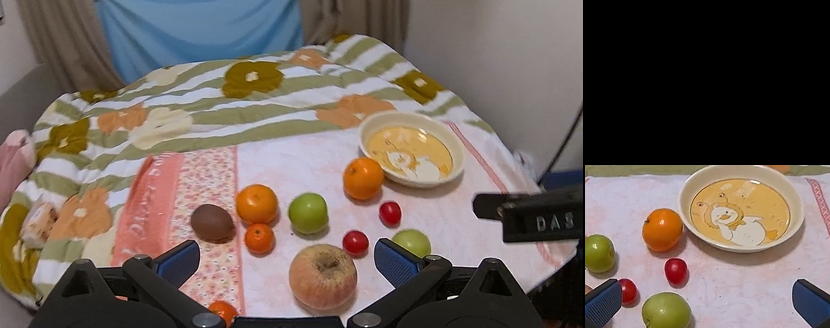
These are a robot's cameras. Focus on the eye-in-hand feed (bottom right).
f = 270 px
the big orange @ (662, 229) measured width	60 mm
